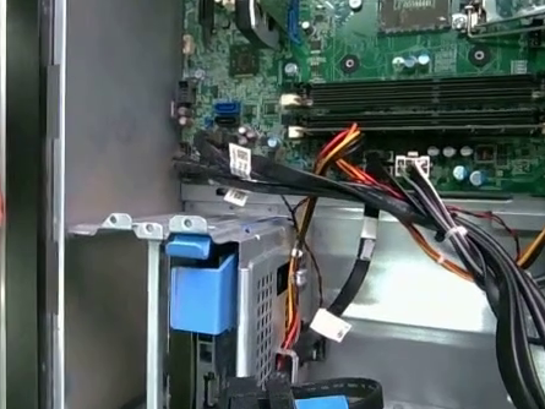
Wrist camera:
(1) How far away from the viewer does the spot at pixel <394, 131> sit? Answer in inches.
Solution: ~11.2 inches
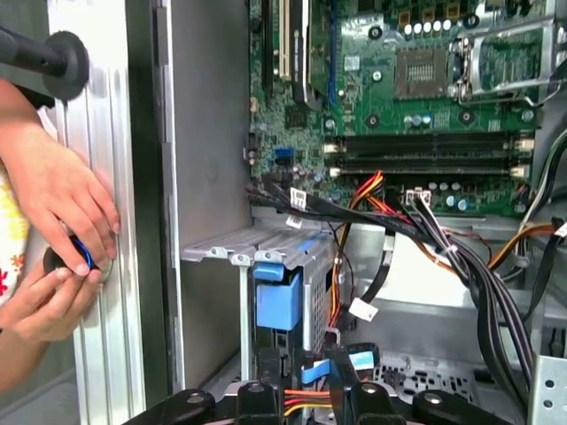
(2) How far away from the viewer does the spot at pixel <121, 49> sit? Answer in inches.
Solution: ~16.2 inches
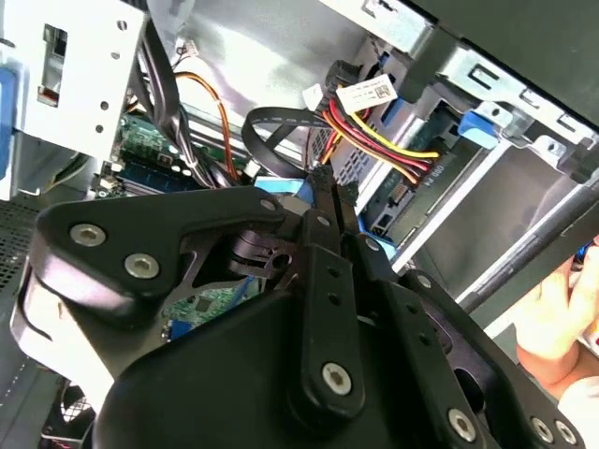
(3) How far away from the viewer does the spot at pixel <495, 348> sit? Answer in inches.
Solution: ~4.0 inches
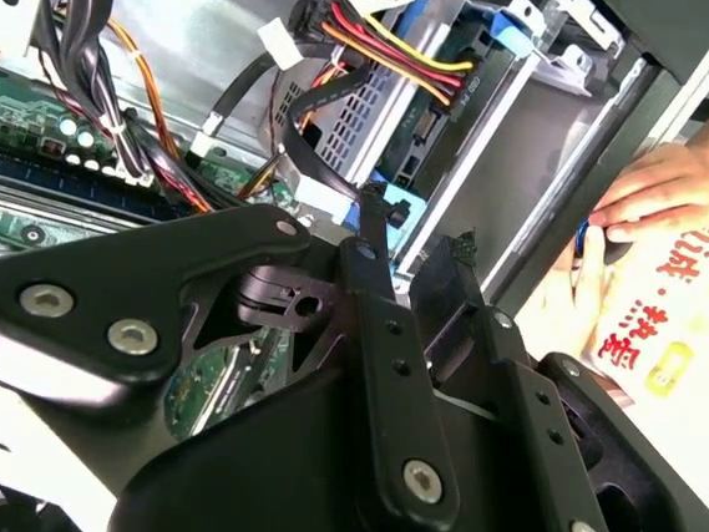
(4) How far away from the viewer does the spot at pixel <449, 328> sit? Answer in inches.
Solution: ~5.2 inches
